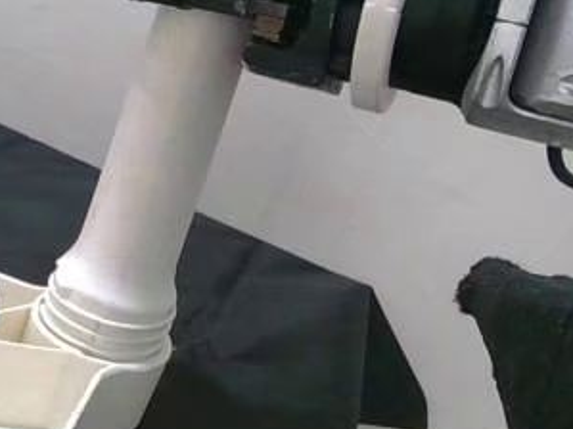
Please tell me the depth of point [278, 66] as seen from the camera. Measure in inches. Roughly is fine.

About 10 inches.

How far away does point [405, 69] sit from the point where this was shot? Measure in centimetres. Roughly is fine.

About 25 centimetres.

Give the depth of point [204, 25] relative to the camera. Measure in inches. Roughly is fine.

About 11 inches.

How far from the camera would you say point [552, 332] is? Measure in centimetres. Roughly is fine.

About 9 centimetres.

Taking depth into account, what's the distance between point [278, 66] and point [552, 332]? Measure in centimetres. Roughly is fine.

About 19 centimetres.

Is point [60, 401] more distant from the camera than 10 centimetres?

Yes.

